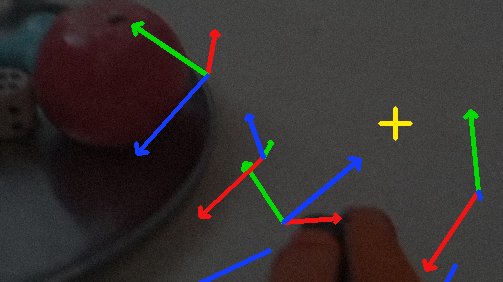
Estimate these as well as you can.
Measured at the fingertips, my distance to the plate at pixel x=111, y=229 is twenty-five centimetres.
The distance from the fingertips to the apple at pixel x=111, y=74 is twenty-six centimetres.
